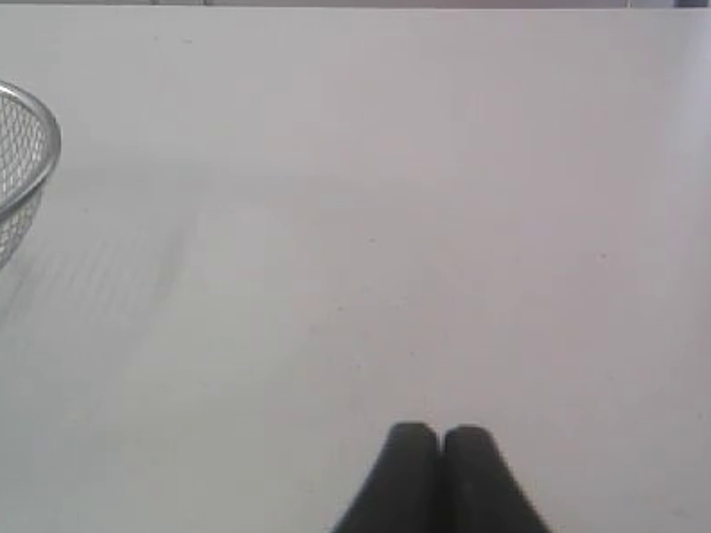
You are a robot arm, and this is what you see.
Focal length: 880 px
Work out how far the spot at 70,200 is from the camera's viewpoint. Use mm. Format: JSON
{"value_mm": 479}
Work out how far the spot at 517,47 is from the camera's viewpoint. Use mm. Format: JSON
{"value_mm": 631}
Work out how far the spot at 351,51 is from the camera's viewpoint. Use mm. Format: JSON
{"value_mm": 631}
